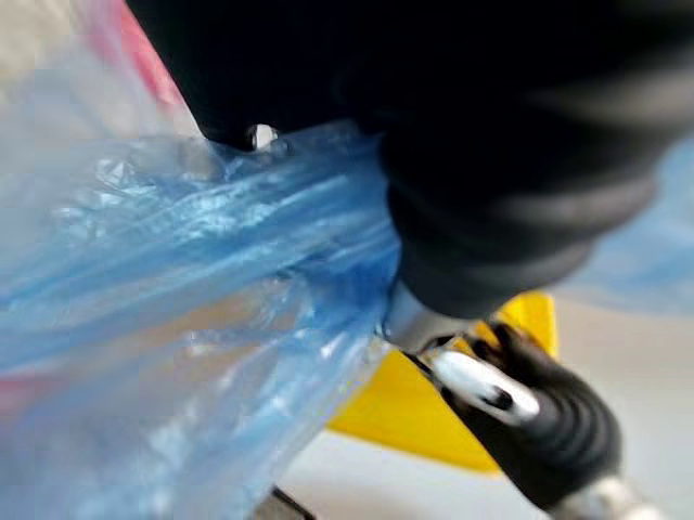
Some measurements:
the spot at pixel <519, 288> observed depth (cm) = 7
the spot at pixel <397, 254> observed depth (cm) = 10
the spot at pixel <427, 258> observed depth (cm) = 7
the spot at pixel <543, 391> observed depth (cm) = 17
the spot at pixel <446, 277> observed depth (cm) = 7
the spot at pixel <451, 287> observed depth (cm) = 7
